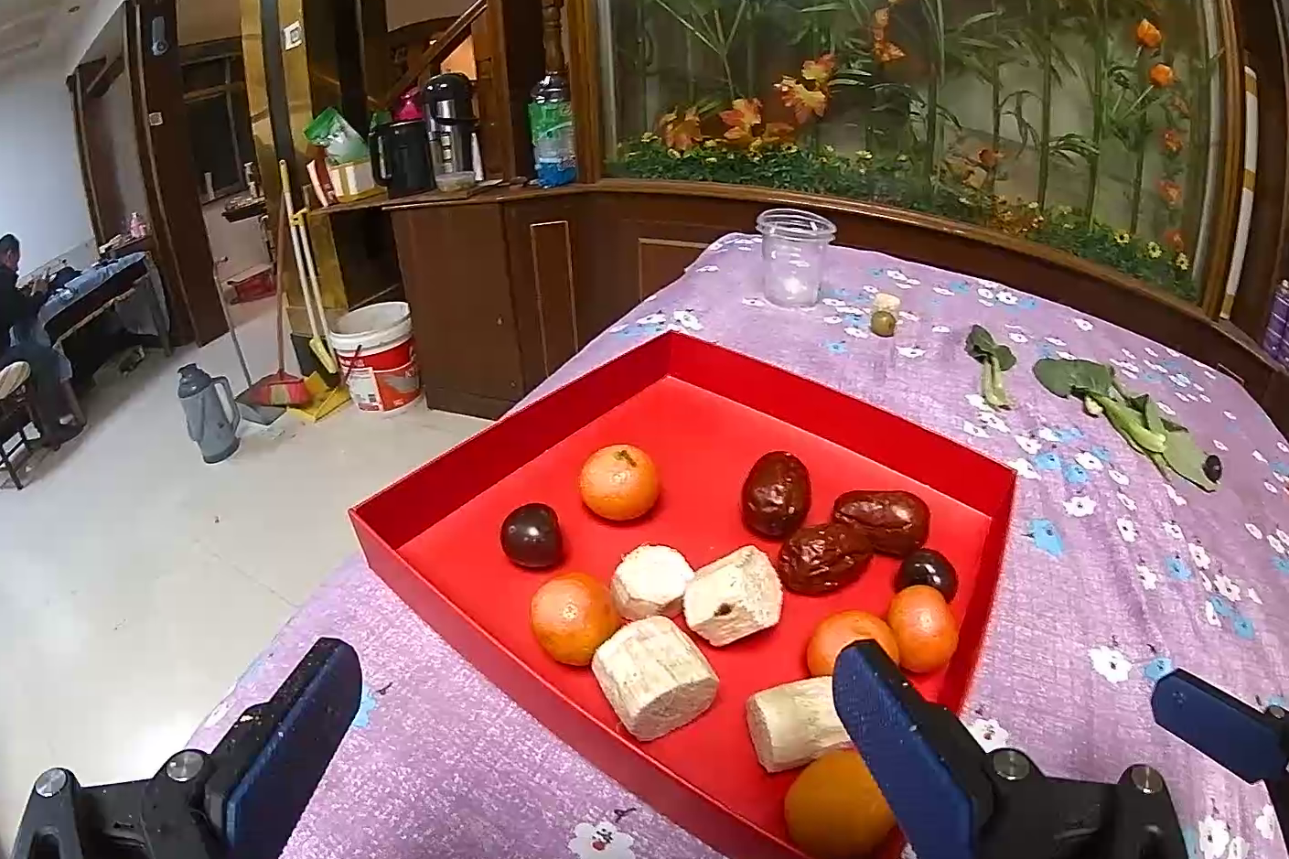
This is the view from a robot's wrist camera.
- the red tray or the small orange seen at (x=922, y=623) farther away: the red tray
- width of the dark fruit seen at (x=531, y=541): 2.5cm
- measured distance the small orange seen at (x=922, y=623) to the dark fruit seen at (x=531, y=541): 15.7cm
